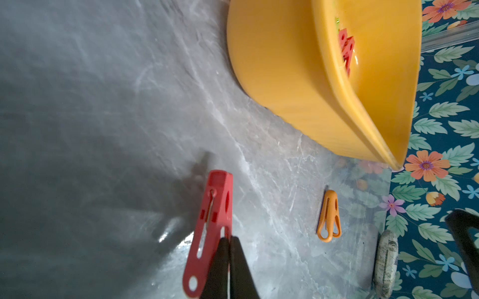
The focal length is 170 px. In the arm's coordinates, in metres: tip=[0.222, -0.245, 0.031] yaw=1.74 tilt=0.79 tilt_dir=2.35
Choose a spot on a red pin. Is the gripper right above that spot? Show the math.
Red pin: pixel (215, 222)
Going straight down, the gripper lands at: (211, 229)
Offset right in the picture ~ -0.014 m (as if seen from straight overhead; perspective puts the point's pixel right of the landing spot)
Offset up in the picture ~ 0.018 m
Picture right, in the arm's axes = (cos(yaw), sin(yaw)) = (cos(1.74), sin(1.74)) = (-0.168, 0.986)
Picture up, in the arm's axes = (-sin(yaw), cos(yaw)) = (-0.986, -0.168)
Move = offset right * picture right + offset up * picture up = -0.014 * (-0.168, 0.986) + 0.018 * (-0.986, -0.168) = (-0.015, -0.017) m
Target = tip + move = (0.222, -0.245) + (-0.015, -0.017) = (0.207, -0.262) m
Distance to move = sqrt((-0.015)**2 + (-0.017)**2) = 0.023 m
Lined up (within 0.02 m)? 0.023 >= 0.02, so no
